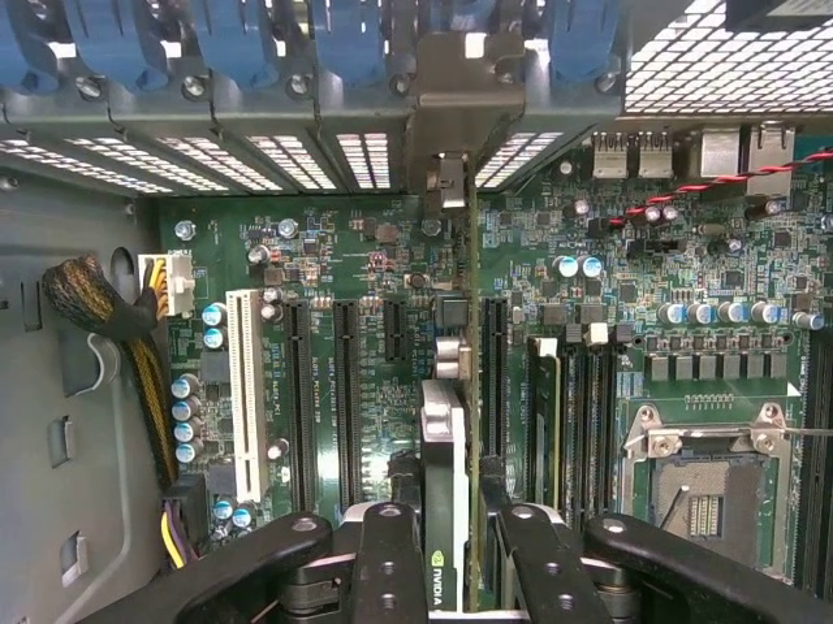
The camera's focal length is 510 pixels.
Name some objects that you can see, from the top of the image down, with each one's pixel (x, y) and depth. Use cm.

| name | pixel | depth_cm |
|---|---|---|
| black cable bundle | [78, 289] | 14.2 |
| green computer motherboard | [631, 369] | 21.9 |
| black ram module | [543, 450] | 21.7 |

